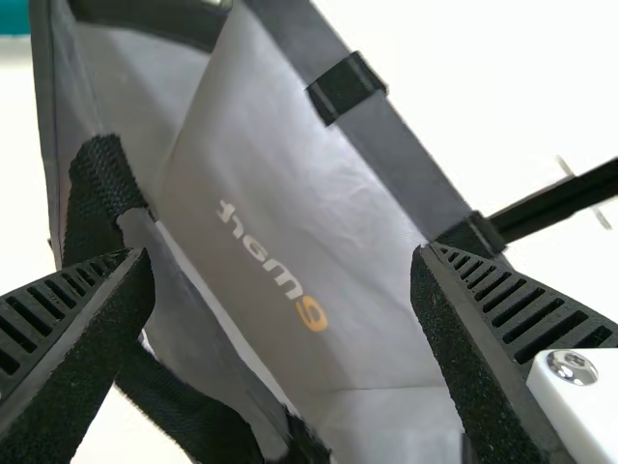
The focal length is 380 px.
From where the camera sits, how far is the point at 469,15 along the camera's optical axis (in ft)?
1.43

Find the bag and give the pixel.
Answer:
(280, 193)

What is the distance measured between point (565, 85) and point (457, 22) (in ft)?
0.47

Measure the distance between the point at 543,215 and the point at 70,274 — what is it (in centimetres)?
49.5

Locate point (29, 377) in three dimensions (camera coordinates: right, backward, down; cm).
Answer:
(-4.8, -6.5, 2.5)

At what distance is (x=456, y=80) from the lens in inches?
18.61

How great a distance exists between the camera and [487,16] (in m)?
0.42

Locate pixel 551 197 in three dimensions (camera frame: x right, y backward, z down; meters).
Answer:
(0.282, -0.437, -0.039)

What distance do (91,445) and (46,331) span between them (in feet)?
1.38

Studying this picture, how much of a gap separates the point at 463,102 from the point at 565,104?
4.45 inches

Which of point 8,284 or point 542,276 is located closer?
point 8,284

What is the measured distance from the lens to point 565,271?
0.46m

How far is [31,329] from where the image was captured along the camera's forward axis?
7.4cm

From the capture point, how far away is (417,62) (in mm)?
500

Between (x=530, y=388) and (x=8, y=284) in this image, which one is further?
(x=8, y=284)

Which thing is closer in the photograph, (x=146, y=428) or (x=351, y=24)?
(x=146, y=428)

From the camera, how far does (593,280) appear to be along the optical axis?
441 millimetres

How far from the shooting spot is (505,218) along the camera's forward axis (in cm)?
48.7
